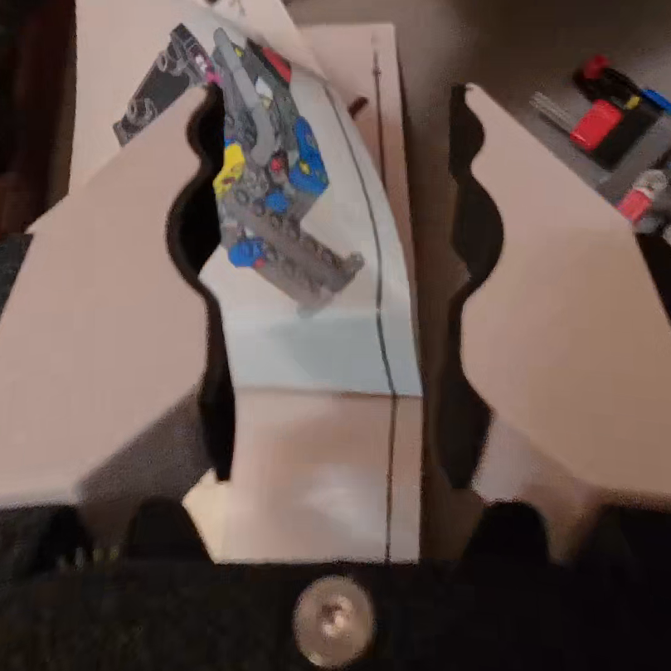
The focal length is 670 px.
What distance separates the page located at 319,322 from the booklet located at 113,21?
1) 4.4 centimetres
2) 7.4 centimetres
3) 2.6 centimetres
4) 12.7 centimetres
4
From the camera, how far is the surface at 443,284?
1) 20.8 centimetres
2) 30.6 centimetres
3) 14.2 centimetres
1
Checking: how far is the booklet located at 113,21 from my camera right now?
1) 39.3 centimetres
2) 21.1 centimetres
2
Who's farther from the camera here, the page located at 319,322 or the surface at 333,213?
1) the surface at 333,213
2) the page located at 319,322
2
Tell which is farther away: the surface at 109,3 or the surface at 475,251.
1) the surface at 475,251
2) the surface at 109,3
2
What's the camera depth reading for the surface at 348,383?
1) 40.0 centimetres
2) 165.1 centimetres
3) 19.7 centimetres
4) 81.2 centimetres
3
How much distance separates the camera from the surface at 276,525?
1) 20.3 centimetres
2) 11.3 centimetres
1
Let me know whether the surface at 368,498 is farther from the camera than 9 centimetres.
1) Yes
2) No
1
